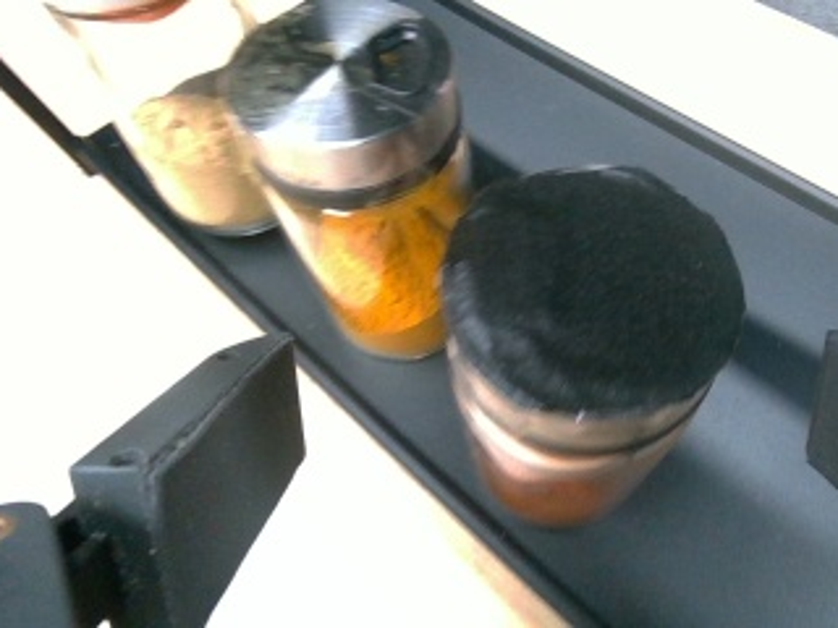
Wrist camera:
**To close the gap between the dark lid at (x=595, y=283) and the round metal lid at (x=339, y=95) by moving only the round metal lid at (x=339, y=95), which way should the arm slide it in the image, left or right?**
Right.

**In the camera image, which one lacks the other on its left side: the round metal lid at (x=339, y=95) or the dark lid at (x=595, y=283)?**
The round metal lid.

